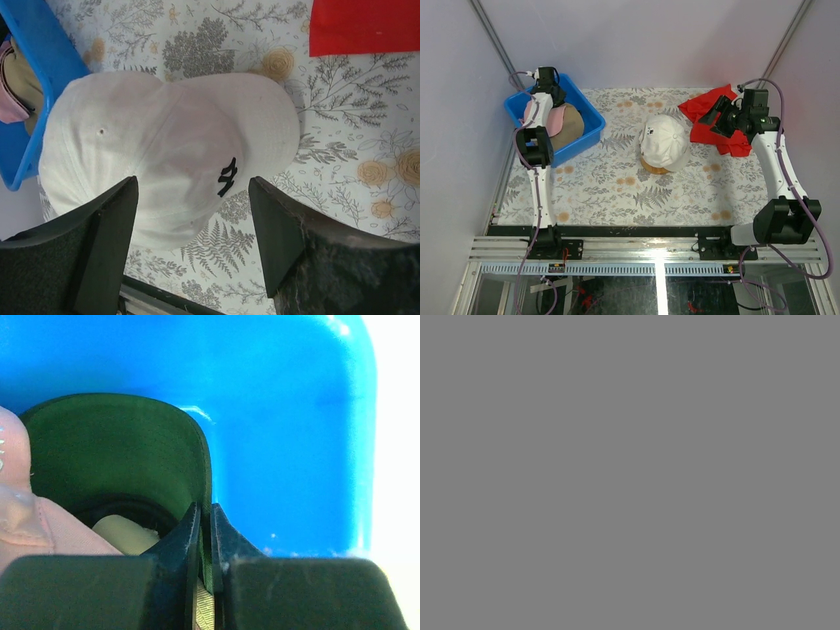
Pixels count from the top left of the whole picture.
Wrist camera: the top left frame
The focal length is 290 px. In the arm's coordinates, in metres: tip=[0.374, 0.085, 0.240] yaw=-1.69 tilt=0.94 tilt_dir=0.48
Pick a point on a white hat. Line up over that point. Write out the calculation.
White hat: pixel (169, 155)
Spot straight below the gripper: (318, 135)
Gap right in the picture ~ -0.058 m
Gap up in the picture ~ -0.001 m
Picture right, in the arm's axes = (cos(yaw), sin(yaw)) = (cos(-1.69), sin(-1.69)) = (-0.119, -0.993)
Picture up, in the arm's axes = (-sin(yaw), cos(yaw)) = (0.993, -0.119)
Move = gap right * picture right + gap up * picture up = -0.058 * (-0.119, -0.993) + (-0.001) * (0.993, -0.119) = (0.006, 0.058) m
Target = tip + move = (0.374, 0.085) + (0.006, 0.058) = (0.380, 0.143) m
Length of the move = sqrt(0.006**2 + 0.058**2) = 0.058 m
Lined up already (within 0.02 m)? 0.058 >= 0.02, so no
